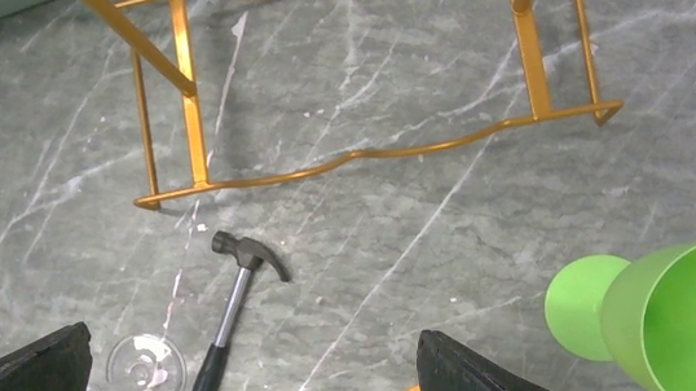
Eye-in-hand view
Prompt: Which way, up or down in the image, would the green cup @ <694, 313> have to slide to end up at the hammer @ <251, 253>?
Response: up

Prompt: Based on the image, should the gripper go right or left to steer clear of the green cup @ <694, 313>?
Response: left

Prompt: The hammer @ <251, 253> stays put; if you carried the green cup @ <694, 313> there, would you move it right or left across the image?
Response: left

